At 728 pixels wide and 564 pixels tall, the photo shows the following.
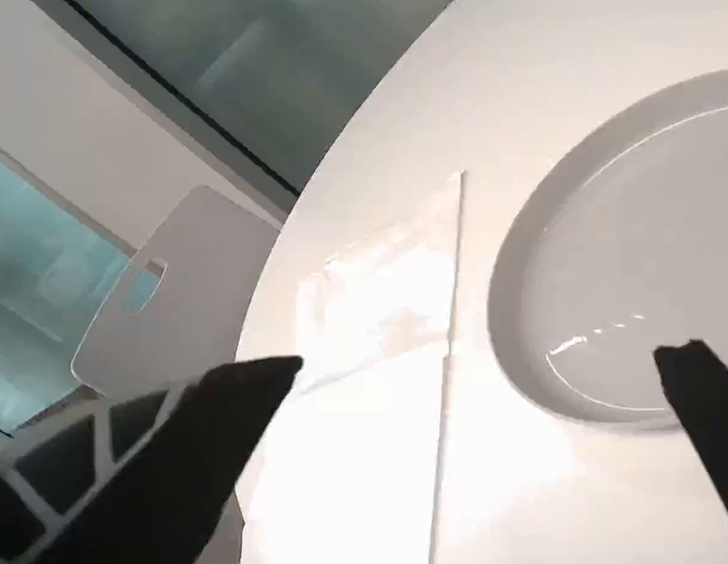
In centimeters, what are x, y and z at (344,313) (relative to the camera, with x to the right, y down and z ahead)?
(-1.7, 2.4, 45.7)

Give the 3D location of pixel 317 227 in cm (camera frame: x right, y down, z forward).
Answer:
(-5.2, -5.6, 63.1)

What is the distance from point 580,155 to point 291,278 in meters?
0.347

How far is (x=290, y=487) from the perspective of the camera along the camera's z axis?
373 mm

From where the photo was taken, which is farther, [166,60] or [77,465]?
[166,60]

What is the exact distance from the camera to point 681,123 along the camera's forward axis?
0.895 ft

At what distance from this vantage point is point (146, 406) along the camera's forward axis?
8.8cm

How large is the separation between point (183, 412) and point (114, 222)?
1.642m

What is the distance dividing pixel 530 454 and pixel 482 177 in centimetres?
23.0

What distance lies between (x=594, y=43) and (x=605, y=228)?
205 millimetres

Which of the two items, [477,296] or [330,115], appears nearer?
[477,296]

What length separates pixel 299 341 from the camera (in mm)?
487

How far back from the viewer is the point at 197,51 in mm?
1216

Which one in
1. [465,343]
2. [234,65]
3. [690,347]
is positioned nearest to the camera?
[690,347]

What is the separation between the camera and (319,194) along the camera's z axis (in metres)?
0.703

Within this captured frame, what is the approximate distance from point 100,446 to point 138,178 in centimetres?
146.8

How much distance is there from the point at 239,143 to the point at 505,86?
99.5cm

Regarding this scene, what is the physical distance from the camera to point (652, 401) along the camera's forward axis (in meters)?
0.208

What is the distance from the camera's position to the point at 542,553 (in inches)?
8.38

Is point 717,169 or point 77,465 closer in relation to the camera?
point 77,465

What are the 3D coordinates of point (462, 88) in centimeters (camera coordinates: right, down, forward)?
(9.2, -19.0, 55.8)

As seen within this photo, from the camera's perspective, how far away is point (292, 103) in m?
1.263

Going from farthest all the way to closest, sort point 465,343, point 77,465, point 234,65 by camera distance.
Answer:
point 234,65, point 465,343, point 77,465
